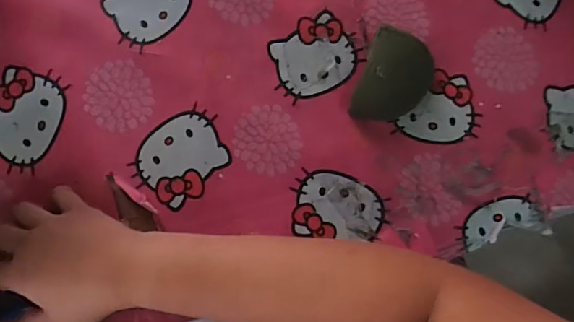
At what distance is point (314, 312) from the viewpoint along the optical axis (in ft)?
1.02

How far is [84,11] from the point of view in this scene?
1.513ft

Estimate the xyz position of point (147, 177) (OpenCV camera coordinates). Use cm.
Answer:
(-12.9, 1.6, 44.5)

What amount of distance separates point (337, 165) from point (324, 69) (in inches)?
3.71

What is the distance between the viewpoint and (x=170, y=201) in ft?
1.46

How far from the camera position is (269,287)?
1.064 feet

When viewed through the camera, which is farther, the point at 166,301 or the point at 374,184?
the point at 374,184

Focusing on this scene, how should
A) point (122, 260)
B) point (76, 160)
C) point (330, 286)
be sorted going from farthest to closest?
point (76, 160)
point (122, 260)
point (330, 286)

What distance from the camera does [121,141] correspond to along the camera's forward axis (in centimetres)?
44.7

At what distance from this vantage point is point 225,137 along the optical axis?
1.492 feet

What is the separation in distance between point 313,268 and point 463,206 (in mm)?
210

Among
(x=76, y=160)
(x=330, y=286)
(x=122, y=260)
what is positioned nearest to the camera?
(x=330, y=286)

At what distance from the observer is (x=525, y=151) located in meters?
0.47

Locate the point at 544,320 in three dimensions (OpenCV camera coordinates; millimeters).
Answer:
(144, 90, 270)

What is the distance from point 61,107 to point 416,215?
1.136 feet

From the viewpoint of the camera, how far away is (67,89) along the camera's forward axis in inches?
17.70

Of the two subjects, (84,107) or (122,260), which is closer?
(122,260)

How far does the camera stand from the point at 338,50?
472 millimetres

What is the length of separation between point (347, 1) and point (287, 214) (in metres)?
0.22

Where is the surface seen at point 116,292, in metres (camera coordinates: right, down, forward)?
(-0.119, 0.092, 0.337)

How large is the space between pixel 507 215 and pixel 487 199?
23mm

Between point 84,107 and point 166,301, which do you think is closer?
point 166,301

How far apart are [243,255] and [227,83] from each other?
0.632 ft
